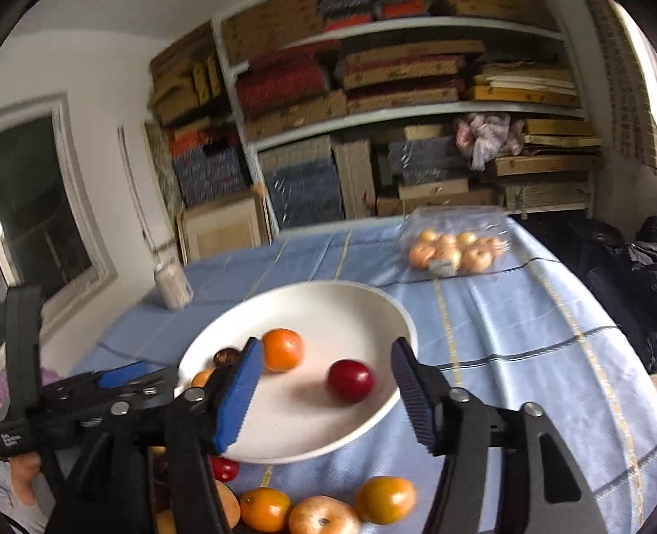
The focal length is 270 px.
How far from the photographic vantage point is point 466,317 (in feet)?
0.921

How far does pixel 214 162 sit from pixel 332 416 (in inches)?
63.10

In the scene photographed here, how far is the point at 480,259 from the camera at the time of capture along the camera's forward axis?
1.120ft

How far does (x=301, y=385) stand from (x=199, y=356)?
137 millimetres

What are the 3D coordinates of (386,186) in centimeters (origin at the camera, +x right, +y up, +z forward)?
(30.3, 42.3, 134.5)

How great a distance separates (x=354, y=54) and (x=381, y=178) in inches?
27.08

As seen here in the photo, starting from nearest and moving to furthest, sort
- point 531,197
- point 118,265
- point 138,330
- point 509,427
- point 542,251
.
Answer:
1. point 509,427
2. point 542,251
3. point 138,330
4. point 531,197
5. point 118,265

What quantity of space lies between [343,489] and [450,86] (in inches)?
55.60

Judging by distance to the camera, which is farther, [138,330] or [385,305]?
[138,330]

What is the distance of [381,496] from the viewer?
11.4 centimetres

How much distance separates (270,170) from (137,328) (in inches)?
43.96

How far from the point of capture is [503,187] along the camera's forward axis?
103.3cm

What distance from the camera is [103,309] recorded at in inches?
39.27

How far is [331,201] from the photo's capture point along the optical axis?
1.359 metres

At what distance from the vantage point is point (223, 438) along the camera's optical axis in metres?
0.063

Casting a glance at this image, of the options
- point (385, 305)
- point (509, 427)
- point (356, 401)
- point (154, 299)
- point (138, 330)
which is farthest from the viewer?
point (154, 299)

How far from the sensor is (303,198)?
137.9 centimetres

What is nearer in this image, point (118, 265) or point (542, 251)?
point (542, 251)

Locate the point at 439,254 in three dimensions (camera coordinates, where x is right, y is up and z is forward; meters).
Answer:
(0.165, 0.020, 0.373)

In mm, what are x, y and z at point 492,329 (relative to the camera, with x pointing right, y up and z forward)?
(181, -67, 249)

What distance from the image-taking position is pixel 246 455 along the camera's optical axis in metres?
0.160

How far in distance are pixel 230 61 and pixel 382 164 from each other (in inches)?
40.20
